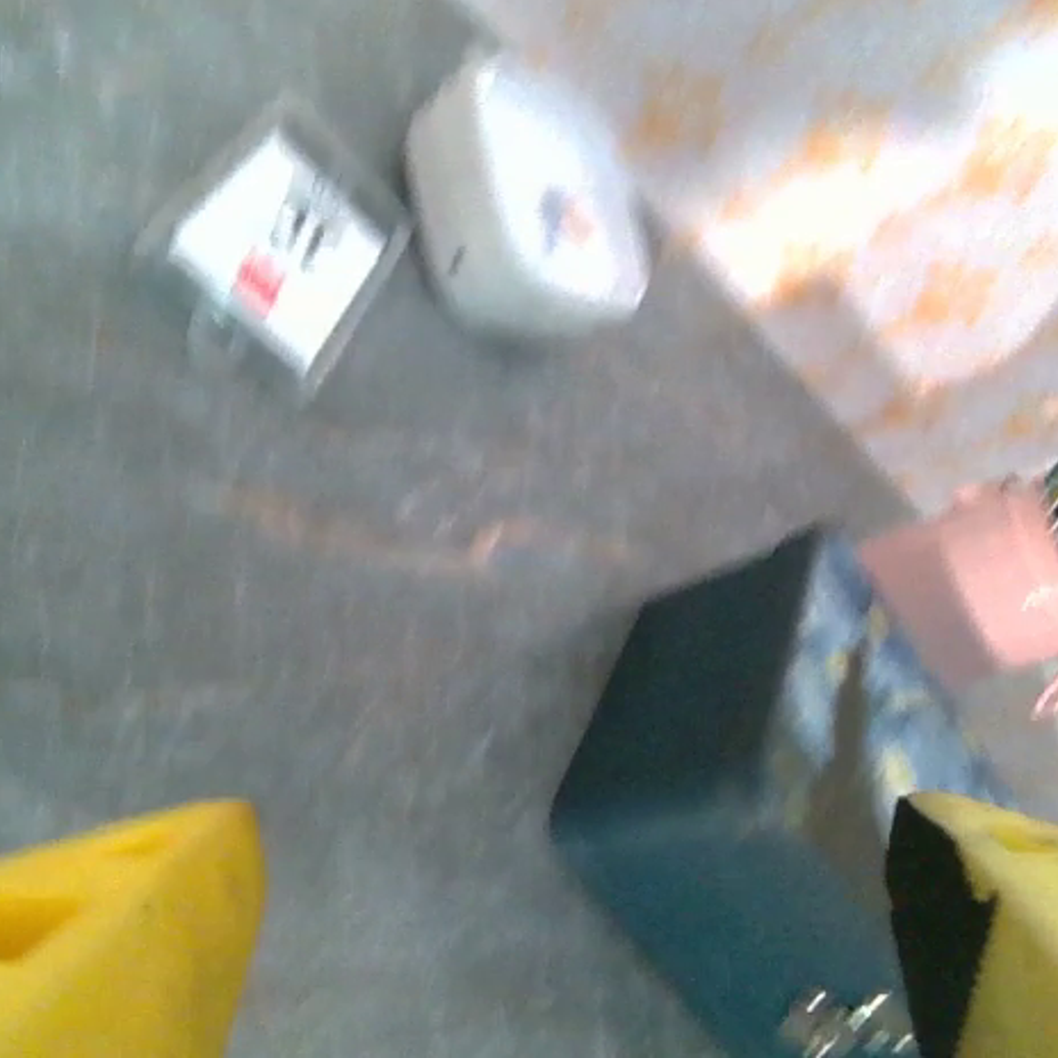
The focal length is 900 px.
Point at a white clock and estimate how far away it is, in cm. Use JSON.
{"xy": [525, 190], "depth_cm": 31.5}
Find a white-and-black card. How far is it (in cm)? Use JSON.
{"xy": [272, 251], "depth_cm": 24.6}
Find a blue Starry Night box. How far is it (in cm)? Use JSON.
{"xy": [755, 808], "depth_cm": 21.3}
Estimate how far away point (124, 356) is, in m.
0.210
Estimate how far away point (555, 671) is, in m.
0.287
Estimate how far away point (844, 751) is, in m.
0.248
